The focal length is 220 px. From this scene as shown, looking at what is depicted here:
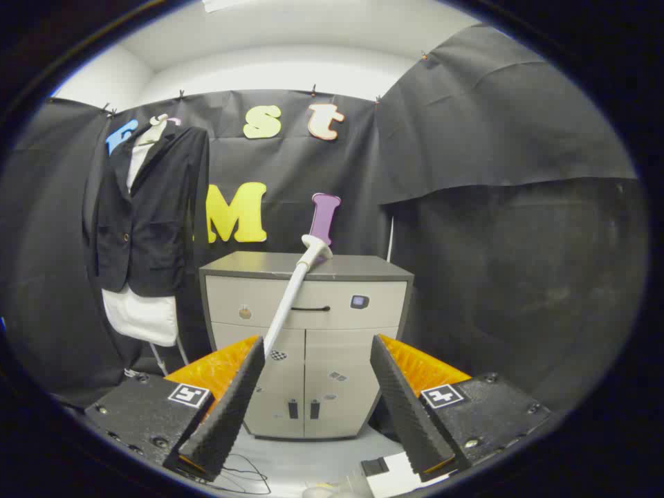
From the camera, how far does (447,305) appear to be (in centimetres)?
66.6

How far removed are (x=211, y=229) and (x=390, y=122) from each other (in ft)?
3.371

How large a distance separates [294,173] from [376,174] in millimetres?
405

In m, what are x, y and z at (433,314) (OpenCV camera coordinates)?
(0.379, 0.275, 0.735)

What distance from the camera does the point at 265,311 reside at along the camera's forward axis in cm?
48.2

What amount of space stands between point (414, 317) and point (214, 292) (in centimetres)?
76.5

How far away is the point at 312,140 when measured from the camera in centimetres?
99.7

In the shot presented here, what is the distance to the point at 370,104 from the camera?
102.1cm

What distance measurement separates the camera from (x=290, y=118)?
0.961m

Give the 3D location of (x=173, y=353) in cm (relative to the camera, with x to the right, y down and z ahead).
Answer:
(-70.2, 53.9, 69.5)

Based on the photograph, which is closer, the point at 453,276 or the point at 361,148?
the point at 453,276

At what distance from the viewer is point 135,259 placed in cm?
45.8

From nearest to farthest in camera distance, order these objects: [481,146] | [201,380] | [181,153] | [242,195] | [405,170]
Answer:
[201,380], [481,146], [181,153], [405,170], [242,195]

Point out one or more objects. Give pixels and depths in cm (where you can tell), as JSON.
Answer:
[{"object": "dark jacket", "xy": [151, 221], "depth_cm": 47.5}, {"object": "white shirt", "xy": [142, 316], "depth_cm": 43.8}, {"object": "garment steamer", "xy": [295, 290], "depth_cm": 45.1}, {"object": "thin dark cable", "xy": [263, 478]}, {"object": "grey cabinet", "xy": [357, 266]}]

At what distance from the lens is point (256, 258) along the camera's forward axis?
650 mm

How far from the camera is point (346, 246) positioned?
111.5cm

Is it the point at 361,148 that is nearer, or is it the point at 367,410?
the point at 367,410

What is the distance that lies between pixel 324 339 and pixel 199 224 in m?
0.506
